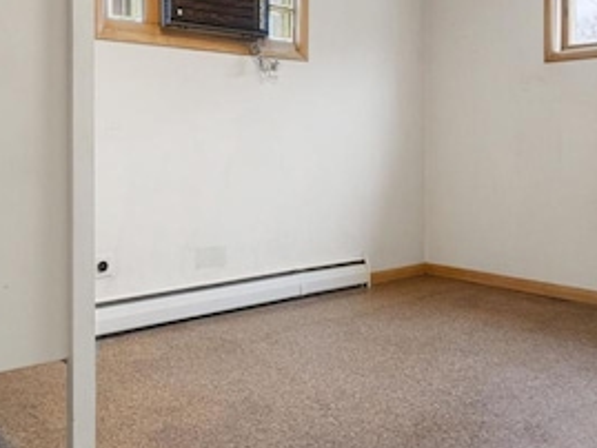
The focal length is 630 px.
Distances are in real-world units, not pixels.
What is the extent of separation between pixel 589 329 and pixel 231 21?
2.64 meters

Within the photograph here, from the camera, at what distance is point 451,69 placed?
482 cm

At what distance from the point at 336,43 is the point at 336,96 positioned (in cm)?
37

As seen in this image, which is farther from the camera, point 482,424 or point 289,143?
point 289,143

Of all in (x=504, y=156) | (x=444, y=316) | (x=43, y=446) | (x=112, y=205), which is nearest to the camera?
(x=43, y=446)

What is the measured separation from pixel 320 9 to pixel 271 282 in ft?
6.07

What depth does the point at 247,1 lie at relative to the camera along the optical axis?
371 cm

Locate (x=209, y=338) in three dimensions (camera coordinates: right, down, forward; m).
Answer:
(-0.47, 0.58, 3.34)

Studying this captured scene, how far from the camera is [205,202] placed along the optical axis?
12.2ft

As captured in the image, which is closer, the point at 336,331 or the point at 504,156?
the point at 336,331

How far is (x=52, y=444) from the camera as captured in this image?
2125 millimetres

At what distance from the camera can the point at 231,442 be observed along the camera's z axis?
7.22 feet

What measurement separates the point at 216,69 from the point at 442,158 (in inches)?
81.9

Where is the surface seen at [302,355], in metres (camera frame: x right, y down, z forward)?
(0.01, 0.61, 3.10)

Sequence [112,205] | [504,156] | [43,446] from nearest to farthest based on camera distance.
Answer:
[43,446] < [112,205] < [504,156]

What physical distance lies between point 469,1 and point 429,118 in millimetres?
930

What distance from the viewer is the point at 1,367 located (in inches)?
68.8

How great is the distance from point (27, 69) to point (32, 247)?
511 millimetres

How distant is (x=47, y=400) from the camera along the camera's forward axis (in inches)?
98.1

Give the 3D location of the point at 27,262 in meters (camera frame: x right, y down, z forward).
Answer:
(-0.78, 0.11, 1.77)

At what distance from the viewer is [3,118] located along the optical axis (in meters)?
1.69

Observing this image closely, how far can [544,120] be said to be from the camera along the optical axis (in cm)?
435

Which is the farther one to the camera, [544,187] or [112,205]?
[544,187]
